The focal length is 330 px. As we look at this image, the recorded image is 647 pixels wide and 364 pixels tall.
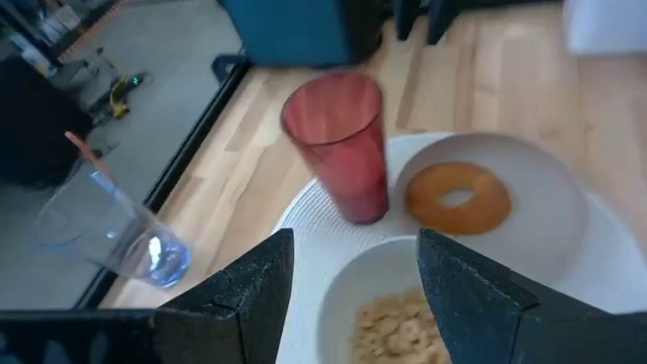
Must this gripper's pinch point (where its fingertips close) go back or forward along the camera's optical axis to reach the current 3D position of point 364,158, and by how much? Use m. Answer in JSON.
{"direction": "forward", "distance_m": 0.168}

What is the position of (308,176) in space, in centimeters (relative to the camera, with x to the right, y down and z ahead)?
(-2.4, -1.2, 45.1)

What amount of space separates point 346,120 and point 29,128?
251.3 cm

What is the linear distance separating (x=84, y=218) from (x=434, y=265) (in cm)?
37.2

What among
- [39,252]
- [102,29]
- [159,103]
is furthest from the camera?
[102,29]

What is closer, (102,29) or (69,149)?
(69,149)

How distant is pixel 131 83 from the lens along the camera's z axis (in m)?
2.807

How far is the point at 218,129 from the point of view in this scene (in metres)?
0.569

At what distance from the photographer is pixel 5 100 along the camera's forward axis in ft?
6.282

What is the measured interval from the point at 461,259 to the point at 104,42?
452.6 cm

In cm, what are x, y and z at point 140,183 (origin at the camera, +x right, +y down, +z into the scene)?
(-114.1, -1.1, 199.3)

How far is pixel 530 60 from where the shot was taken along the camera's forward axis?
463 millimetres

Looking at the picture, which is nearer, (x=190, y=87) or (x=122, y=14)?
(x=190, y=87)

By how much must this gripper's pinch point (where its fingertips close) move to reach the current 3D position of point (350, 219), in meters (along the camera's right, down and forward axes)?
(0.017, 0.021, 0.265)

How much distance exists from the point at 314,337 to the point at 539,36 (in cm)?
52.6

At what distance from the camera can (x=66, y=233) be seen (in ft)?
1.056

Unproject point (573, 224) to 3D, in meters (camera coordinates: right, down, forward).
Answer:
(0.237, 0.038, 0.310)

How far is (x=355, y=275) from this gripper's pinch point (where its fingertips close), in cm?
19.0

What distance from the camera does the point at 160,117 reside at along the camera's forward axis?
2.378 m

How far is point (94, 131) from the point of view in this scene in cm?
251.0

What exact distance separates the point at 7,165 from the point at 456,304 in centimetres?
270.6

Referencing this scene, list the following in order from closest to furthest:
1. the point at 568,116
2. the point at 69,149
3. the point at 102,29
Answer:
the point at 568,116
the point at 69,149
the point at 102,29

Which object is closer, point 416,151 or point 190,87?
point 416,151

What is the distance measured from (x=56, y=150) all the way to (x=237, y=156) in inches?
91.11

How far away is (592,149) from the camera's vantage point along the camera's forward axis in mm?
361

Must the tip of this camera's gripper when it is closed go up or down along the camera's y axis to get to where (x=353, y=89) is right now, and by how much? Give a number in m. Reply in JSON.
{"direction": "up", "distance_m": 0.108}

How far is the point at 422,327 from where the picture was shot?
0.918 feet
